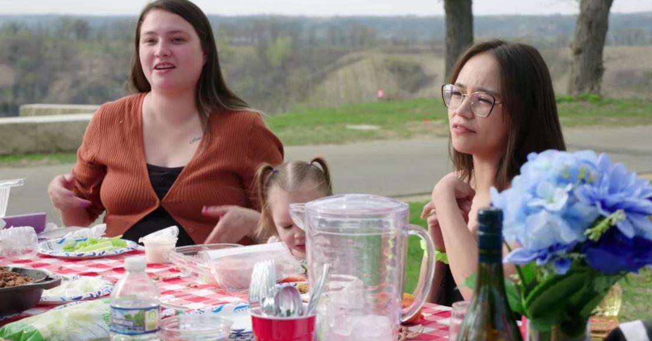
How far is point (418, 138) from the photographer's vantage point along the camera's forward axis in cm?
1340

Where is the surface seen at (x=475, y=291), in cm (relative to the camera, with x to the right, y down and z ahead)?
(21, 17, 123)

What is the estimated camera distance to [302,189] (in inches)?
115

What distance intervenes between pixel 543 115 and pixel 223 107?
159cm

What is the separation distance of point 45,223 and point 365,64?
56.0 ft

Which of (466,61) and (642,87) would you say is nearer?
(466,61)

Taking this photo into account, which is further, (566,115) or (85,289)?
(566,115)

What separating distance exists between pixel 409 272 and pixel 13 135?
22.4ft

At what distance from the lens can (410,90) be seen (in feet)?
62.4

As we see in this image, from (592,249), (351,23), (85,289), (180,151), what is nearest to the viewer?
(592,249)

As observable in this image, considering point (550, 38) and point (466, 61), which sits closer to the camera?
point (466, 61)

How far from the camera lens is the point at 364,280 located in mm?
1624

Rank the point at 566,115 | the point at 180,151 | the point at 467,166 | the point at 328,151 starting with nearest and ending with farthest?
the point at 467,166 → the point at 180,151 → the point at 328,151 → the point at 566,115

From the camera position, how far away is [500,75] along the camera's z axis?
243 cm

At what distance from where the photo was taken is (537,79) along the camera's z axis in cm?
245

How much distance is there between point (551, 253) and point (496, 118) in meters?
1.26

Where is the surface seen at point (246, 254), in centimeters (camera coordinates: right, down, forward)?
(-20, 22, 226)

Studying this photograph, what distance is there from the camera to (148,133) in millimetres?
3615

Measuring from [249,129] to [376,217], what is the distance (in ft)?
6.78

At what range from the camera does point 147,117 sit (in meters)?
3.65

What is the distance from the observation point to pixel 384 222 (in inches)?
62.7

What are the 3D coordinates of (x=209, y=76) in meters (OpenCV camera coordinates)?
(-0.49, -0.40, 3.71)

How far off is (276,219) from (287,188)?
0.11 meters
